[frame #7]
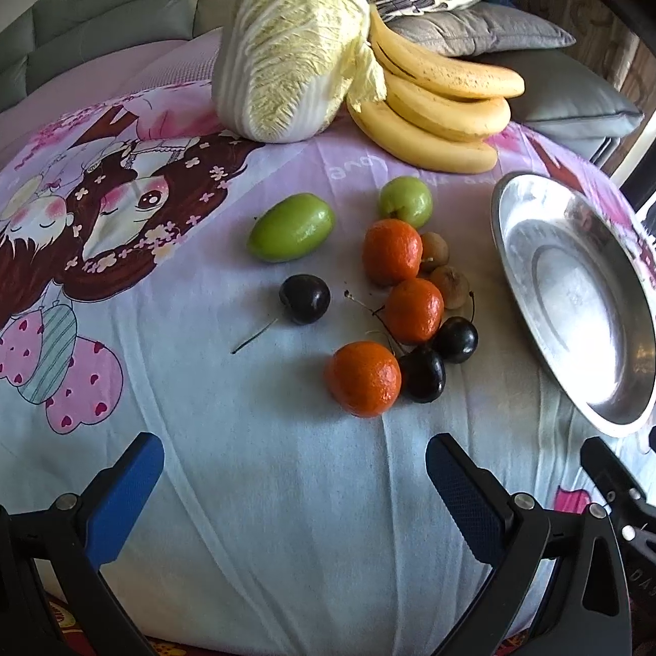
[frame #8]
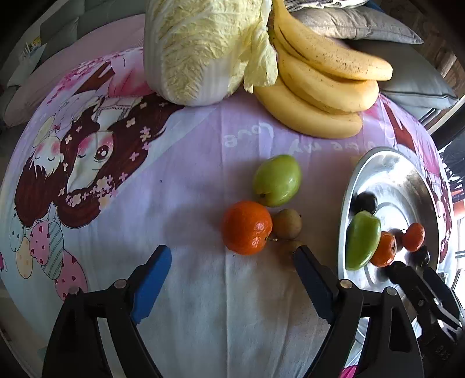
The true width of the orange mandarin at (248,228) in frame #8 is 4 centimeters.
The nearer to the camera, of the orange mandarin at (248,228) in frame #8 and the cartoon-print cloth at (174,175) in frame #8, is the orange mandarin.
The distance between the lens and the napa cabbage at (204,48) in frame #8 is 9 centimeters.
